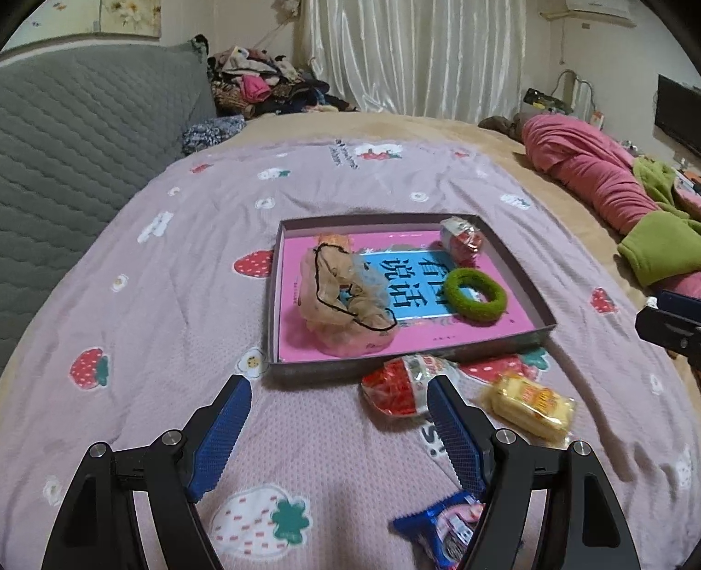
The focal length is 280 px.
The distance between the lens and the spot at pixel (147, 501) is 13.3 centimetres.
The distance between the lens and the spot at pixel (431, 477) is 17.4 centimetres.
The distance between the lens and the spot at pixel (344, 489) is 16.9 centimetres.
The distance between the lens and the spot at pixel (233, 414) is 9.2 centimetres.
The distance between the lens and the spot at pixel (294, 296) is 31.7 centimetres.
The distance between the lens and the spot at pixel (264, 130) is 105.6 centimetres.
